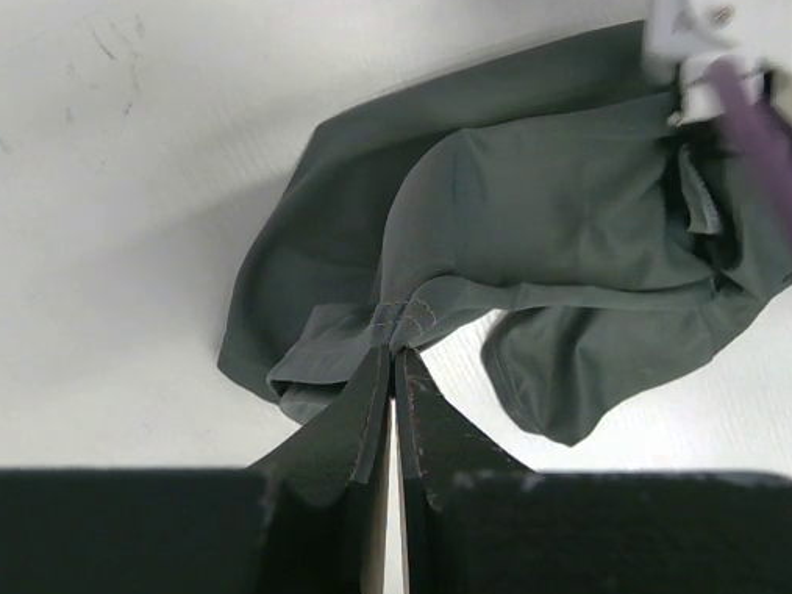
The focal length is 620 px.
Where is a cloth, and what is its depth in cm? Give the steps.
Position in the image: (517, 185)
Edge pixels: (264, 396), (681, 141)
Span in the image = sqrt((681 - 264)**2 + (396 - 141)**2) = 489 px
Real span ~ 28.2 cm
Distance from the camera = focal length * real span / span in the image = 620 * 28.2 / 489 = 35.8 cm
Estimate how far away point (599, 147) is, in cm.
34.3
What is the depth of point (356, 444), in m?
0.09
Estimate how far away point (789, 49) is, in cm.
17.8
